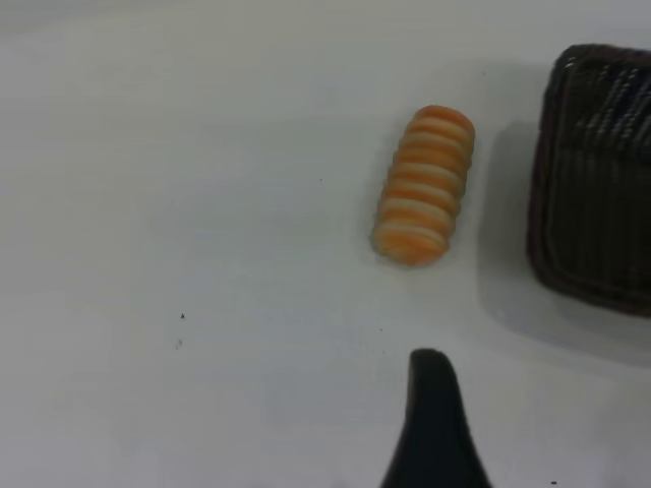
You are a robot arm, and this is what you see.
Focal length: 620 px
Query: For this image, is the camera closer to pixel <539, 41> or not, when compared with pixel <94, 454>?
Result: no
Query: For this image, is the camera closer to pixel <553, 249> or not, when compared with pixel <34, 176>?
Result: yes
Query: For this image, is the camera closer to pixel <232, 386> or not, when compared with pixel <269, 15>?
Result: yes
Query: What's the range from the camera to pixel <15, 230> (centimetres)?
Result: 50.3
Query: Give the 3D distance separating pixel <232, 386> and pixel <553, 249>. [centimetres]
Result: 25.1
